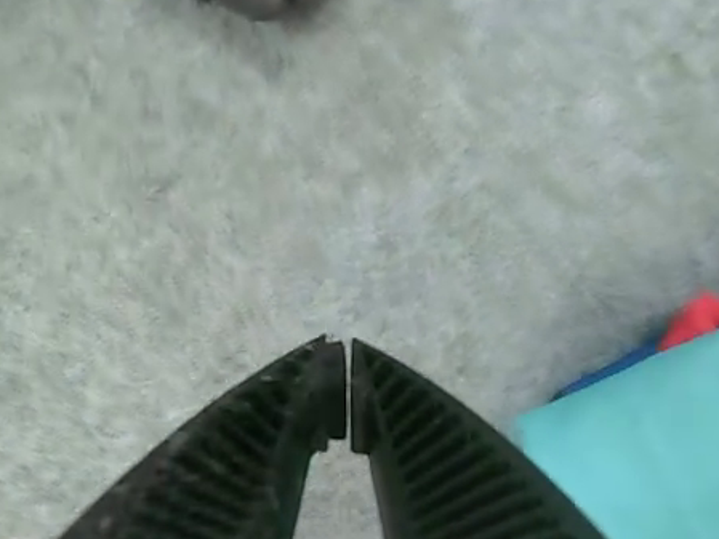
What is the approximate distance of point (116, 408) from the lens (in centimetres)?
24.8

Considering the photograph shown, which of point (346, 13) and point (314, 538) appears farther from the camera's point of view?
point (314, 538)

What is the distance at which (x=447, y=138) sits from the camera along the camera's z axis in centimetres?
22.1

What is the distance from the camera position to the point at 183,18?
0.681 feet

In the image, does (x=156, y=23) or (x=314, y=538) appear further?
(x=314, y=538)

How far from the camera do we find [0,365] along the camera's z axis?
24.1cm

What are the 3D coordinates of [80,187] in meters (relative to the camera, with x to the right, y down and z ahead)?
(-0.084, -0.025, 0.223)

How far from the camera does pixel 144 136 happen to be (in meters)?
0.22

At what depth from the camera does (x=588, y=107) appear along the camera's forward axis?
21.9 centimetres

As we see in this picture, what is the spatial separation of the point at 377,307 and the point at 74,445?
0.373ft

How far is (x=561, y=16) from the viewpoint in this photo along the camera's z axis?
210 millimetres

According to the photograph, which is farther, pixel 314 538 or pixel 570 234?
pixel 314 538

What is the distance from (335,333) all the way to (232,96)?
3.23 inches

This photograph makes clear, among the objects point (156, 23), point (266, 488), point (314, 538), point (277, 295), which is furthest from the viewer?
point (314, 538)

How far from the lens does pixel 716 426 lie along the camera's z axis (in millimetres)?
203

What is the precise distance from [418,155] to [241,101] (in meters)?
0.06

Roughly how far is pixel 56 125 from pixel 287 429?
0.15 m

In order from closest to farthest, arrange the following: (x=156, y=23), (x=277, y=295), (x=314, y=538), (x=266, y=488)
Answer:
(x=266, y=488) < (x=156, y=23) < (x=277, y=295) < (x=314, y=538)

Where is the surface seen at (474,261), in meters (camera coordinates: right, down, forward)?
(0.037, -0.003, 0.234)

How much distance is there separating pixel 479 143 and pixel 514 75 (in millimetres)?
22

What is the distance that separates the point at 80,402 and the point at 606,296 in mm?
179

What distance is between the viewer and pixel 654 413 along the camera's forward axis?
0.21 m

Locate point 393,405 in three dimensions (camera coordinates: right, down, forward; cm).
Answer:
(0.5, 2.2, 11.6)
